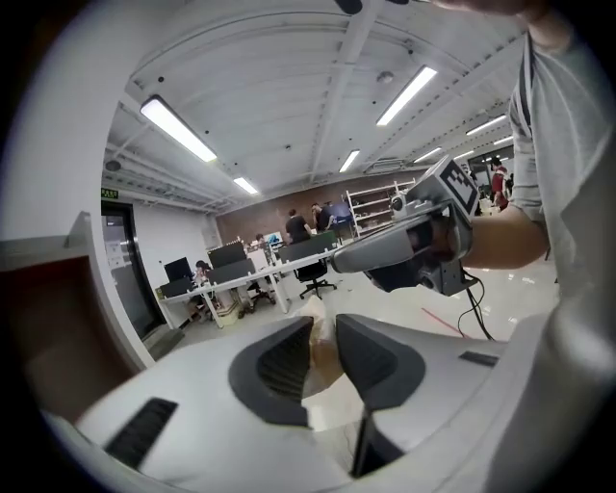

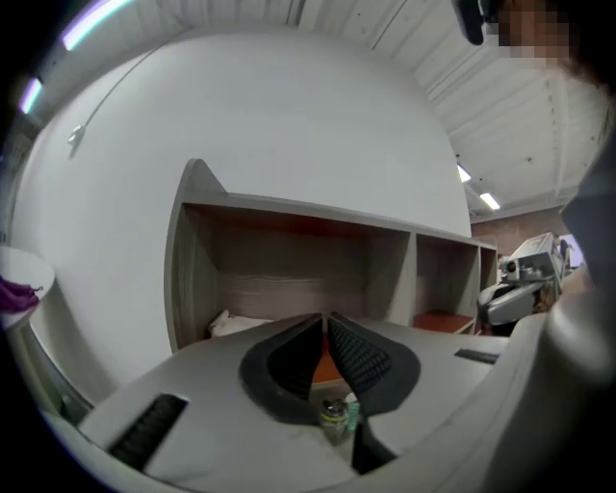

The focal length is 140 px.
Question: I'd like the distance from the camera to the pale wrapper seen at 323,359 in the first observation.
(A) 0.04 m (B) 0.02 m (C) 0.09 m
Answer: (C)

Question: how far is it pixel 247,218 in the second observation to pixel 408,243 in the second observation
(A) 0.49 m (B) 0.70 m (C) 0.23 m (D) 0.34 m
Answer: (C)

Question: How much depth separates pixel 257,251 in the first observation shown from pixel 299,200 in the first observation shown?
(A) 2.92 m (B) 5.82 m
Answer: (A)

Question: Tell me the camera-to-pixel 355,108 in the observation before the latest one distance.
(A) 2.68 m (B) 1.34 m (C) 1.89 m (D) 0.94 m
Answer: (C)

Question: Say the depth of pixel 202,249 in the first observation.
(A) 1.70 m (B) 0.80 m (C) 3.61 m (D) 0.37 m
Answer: (C)

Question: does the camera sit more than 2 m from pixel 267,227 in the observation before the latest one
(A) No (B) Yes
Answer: (B)

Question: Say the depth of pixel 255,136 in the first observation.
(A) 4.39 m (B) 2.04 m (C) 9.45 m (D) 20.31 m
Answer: (B)

